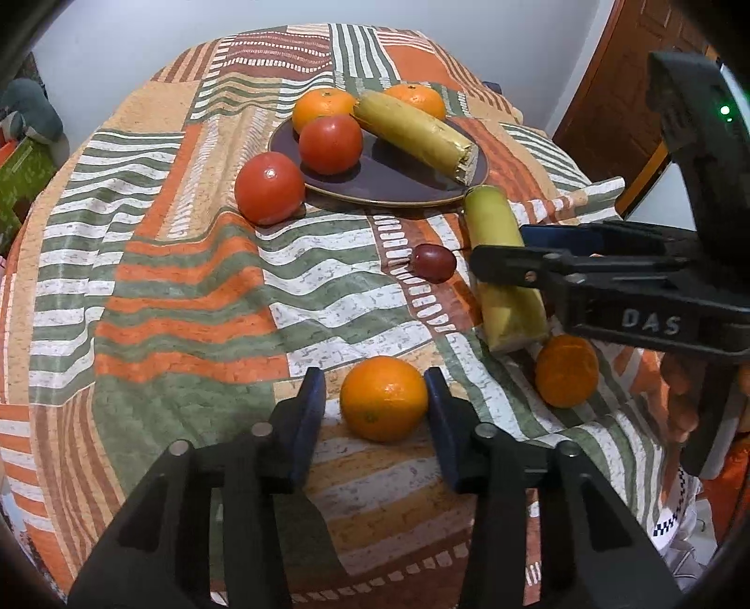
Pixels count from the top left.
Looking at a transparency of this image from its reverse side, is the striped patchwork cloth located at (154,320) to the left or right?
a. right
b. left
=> a. right
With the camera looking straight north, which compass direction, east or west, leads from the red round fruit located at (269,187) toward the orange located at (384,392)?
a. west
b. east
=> b. east
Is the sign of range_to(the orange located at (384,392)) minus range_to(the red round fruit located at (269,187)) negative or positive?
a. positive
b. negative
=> b. negative
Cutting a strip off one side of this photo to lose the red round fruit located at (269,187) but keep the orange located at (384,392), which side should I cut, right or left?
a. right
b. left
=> b. left
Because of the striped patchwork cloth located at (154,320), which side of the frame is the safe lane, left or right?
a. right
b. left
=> a. right
